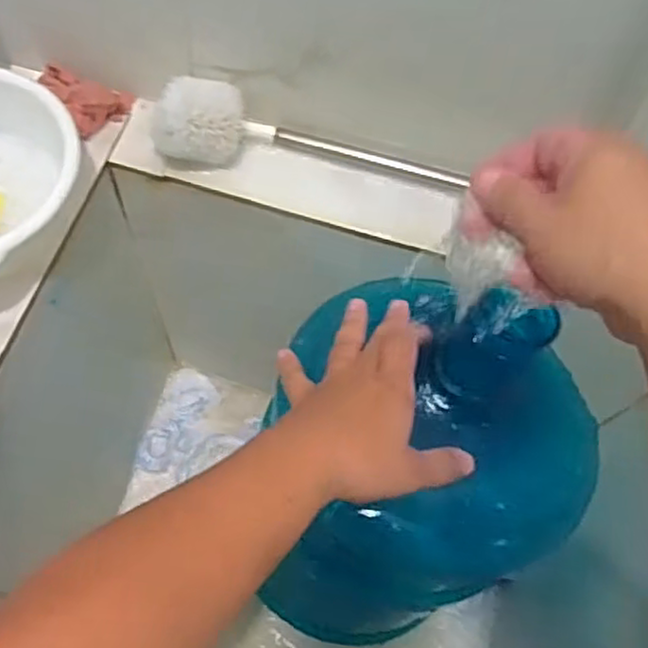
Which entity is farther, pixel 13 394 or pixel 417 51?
pixel 417 51

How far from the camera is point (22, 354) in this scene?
570 millimetres

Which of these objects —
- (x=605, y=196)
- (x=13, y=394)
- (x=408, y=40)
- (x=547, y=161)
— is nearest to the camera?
(x=605, y=196)

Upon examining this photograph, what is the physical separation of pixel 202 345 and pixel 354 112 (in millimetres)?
443

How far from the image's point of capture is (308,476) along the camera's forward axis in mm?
374

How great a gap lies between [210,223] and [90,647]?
28.85 inches

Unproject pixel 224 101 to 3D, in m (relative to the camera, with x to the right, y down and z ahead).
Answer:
(-0.093, -0.196, 0.615)

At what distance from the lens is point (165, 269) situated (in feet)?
3.079

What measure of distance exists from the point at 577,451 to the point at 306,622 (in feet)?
1.094

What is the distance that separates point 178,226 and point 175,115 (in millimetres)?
346

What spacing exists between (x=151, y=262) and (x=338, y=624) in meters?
0.529

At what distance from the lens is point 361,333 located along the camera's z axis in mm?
514

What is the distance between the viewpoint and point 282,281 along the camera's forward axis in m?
0.970

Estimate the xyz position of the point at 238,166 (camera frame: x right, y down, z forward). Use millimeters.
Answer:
(-86, -150, 662)

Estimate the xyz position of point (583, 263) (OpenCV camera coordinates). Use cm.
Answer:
(11.9, -2.7, 34.1)

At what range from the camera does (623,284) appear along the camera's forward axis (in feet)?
1.071

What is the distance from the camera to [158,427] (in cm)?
92.4

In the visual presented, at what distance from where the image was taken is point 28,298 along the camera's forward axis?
1.871 feet

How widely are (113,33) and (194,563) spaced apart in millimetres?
563

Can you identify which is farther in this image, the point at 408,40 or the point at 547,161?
the point at 408,40

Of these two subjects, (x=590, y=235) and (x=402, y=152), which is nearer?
(x=590, y=235)

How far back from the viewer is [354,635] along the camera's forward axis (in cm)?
68.6

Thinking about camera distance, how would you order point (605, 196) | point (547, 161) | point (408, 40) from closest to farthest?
point (605, 196)
point (547, 161)
point (408, 40)
